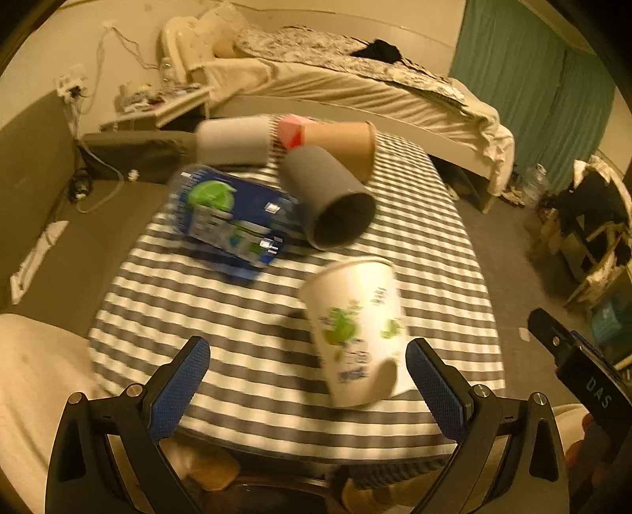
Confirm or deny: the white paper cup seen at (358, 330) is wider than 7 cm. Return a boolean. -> False
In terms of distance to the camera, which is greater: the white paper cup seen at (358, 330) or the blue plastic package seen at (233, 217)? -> The blue plastic package.
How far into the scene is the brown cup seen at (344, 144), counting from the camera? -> Approximately 25.7 cm.
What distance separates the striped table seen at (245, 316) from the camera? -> Approximately 18.6 cm.
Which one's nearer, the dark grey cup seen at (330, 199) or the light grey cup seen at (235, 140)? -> The dark grey cup.
